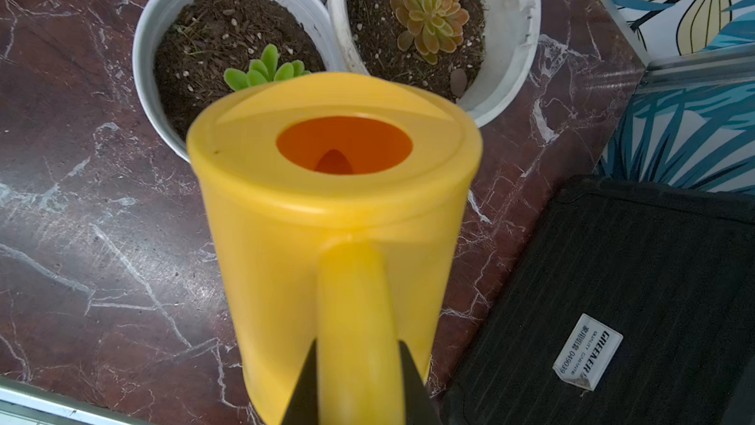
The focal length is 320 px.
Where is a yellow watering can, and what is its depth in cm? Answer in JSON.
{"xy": [366, 187], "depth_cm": 7.5}
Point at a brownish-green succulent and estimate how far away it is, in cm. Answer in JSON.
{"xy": [432, 16], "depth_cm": 24.1}
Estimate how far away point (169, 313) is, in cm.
31.2
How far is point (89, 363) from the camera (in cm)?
29.4
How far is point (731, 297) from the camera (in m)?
0.27
